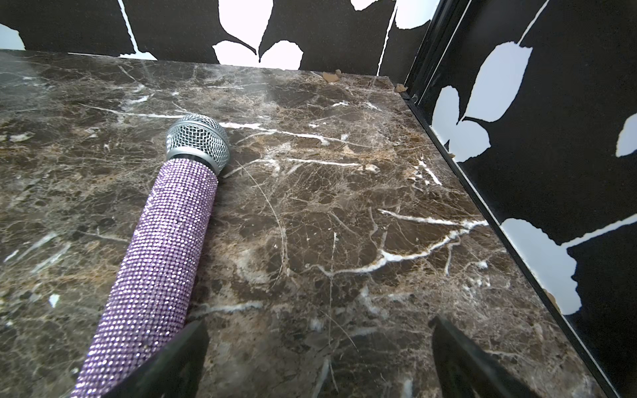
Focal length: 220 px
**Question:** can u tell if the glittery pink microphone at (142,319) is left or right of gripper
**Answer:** Hmm, left.

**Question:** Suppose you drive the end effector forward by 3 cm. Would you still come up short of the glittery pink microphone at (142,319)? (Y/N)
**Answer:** N.

